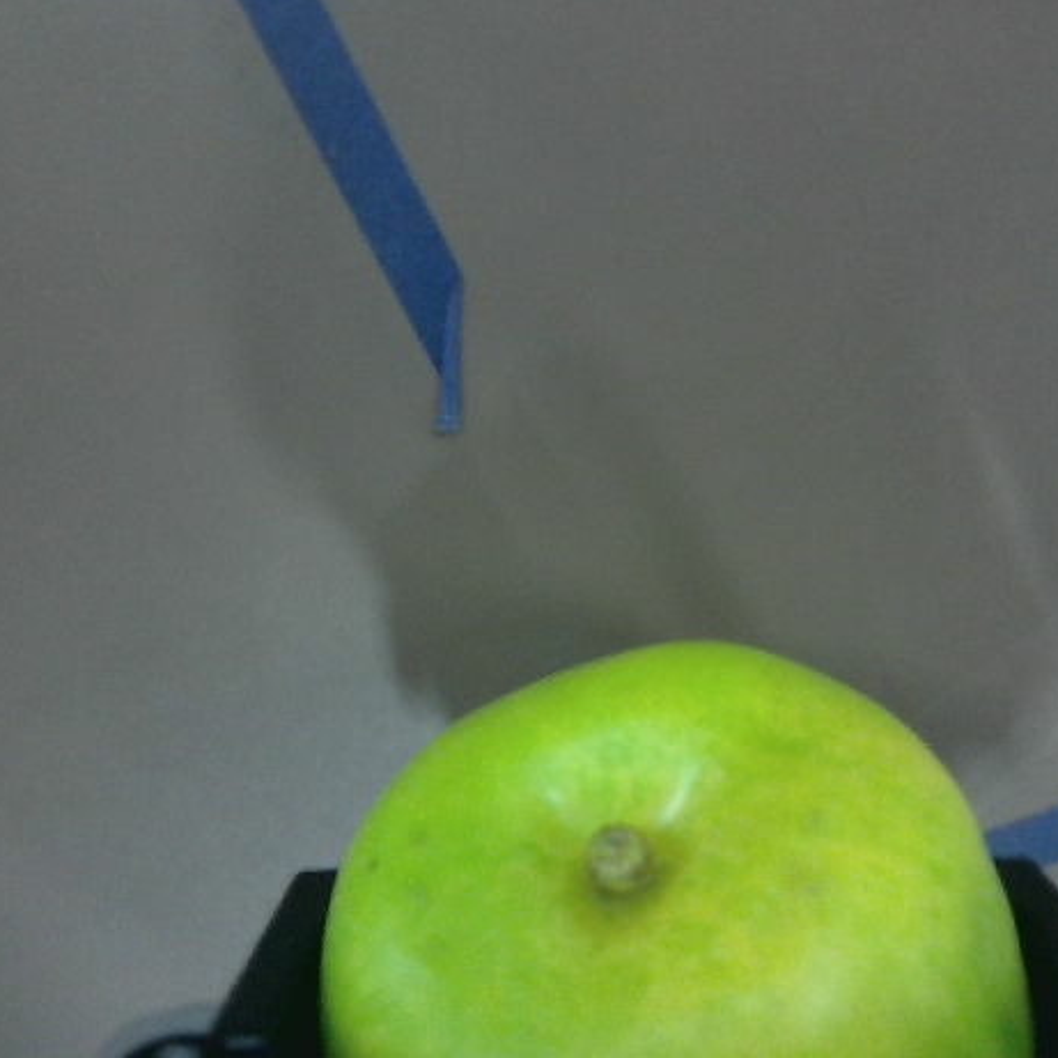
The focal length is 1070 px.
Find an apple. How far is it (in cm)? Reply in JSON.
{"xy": [689, 850], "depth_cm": 12.0}
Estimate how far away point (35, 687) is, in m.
0.175
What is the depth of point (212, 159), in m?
0.146
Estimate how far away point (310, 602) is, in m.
0.166
